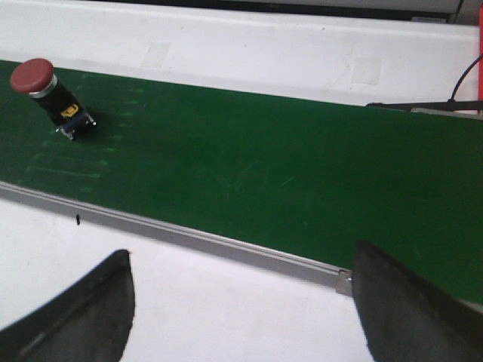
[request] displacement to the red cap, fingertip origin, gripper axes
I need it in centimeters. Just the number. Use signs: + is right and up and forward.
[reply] (-18.3, 3.5, 23.4)
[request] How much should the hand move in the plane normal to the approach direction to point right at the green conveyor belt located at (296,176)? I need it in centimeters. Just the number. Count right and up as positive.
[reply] (4.3, -4.2)
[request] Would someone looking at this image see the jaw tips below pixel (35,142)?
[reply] yes
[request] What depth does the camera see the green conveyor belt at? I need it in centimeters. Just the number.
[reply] 31.1
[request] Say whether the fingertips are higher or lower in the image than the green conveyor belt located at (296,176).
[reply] lower
